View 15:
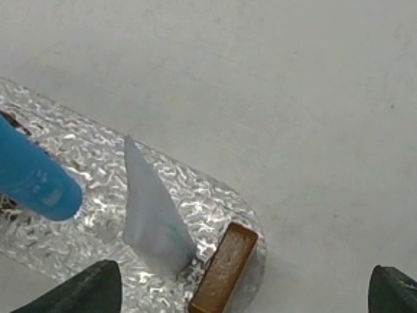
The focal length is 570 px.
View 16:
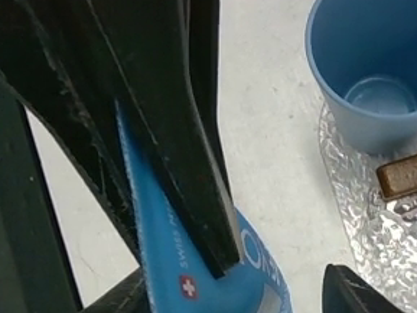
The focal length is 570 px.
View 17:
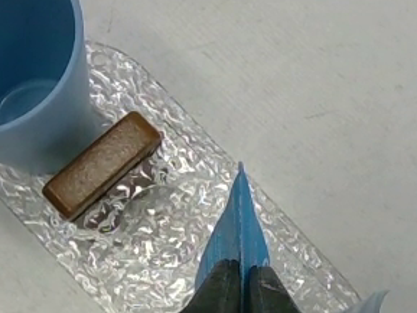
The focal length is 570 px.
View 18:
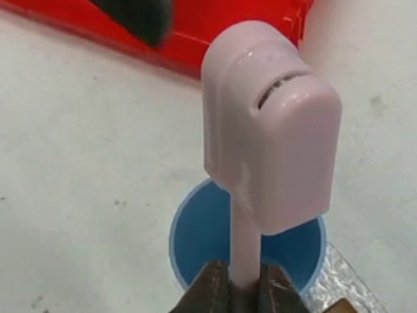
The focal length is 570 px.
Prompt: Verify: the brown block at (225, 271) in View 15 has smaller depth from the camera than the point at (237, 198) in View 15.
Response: Yes

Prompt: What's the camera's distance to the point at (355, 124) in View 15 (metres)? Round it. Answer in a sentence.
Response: Relative to the camera, the point at (355, 124) in View 15 sits at a depth of 0.43 m.

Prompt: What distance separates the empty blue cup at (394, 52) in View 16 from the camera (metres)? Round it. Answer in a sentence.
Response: Seen from the camera, the empty blue cup at (394, 52) in View 16 lies at a depth of 0.37 m.

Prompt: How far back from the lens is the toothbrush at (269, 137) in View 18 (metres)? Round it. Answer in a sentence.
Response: The distance between the lens and the toothbrush at (269, 137) in View 18 is 0.08 m.

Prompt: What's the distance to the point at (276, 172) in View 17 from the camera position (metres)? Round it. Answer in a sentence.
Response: The estimated depth of the point at (276, 172) in View 17 from the camera is 0.36 m.

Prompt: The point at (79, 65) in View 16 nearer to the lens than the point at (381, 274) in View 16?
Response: Yes

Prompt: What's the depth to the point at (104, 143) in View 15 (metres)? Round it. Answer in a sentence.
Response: From the lens, the point at (104, 143) in View 15 is about 0.43 m away.

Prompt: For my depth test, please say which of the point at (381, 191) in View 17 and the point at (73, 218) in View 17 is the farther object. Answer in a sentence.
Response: Out of the point at (381, 191) in View 17 and the point at (73, 218) in View 17, the one further from the camera is the point at (381, 191) in View 17.

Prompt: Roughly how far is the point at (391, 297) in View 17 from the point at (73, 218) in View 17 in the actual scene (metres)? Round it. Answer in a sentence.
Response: The point at (73, 218) in View 17 lies at a distance from the point at (391, 297) in View 17 of about 0.20 m.

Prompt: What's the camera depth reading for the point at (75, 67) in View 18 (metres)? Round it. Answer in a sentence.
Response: The camera depth at the point at (75, 67) in View 18 is 0.54 m.

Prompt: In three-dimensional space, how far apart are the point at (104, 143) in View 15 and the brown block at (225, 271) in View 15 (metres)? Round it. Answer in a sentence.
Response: The point at (104, 143) in View 15 and the brown block at (225, 271) in View 15 sit about 0.16 m from each other.

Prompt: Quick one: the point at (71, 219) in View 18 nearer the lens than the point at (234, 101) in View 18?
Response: No

